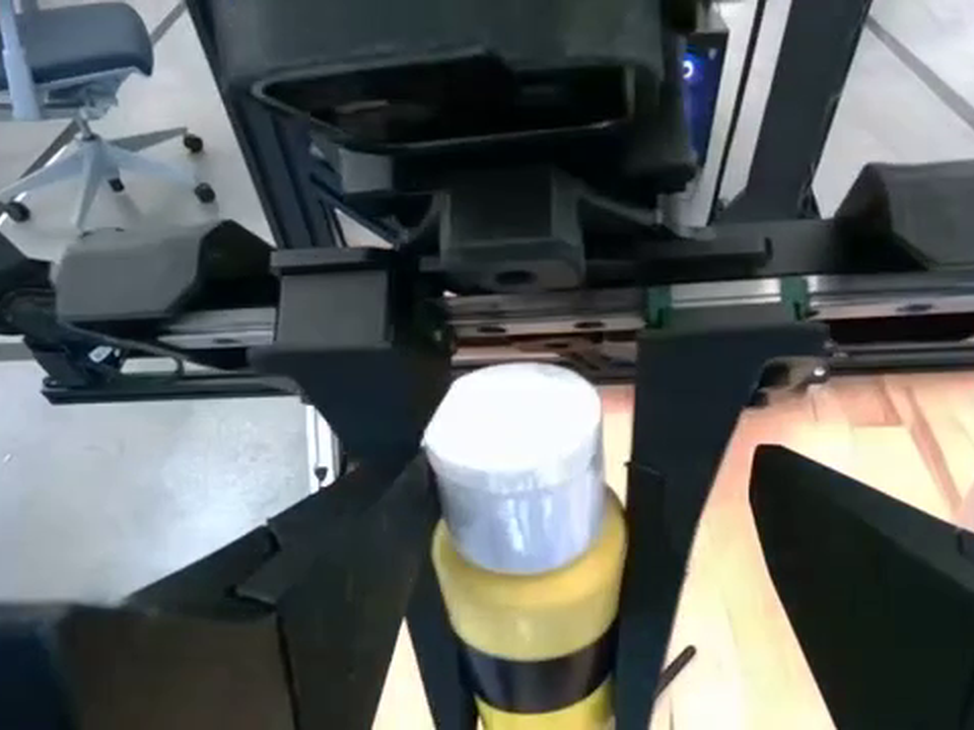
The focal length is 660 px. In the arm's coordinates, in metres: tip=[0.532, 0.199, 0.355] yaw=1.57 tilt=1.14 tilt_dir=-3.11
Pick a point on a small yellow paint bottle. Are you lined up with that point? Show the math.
Small yellow paint bottle: pixel (522, 578)
Spot straight below the gripper: (598, 473)
Offset right in the picture ≈ -0.012 m
Offset up in the picture ≈ -0.017 m
Picture right, in the arm's axes = (cos(yaw), sin(yaw)) = (cos(1.57), sin(1.57)) = (0.001, 1.000)
Picture up, in the arm's axes = (-sin(yaw), cos(yaw)) = (-1.000, 0.001)
Move = offset right × picture right + offset up × picture up = -0.012 × (0.001, 1.000) + (-0.017) × (-1.000, 0.001) = (0.017, -0.012) m
Target = tip + move = (0.532, 0.199) + (0.017, -0.012) = (0.549, 0.187) m
Distance to move = √(0.017² + (-0.012)²) = 0.021 m
Lined up (within 0.02 m)? 0.021 ≥ 0.02, so no
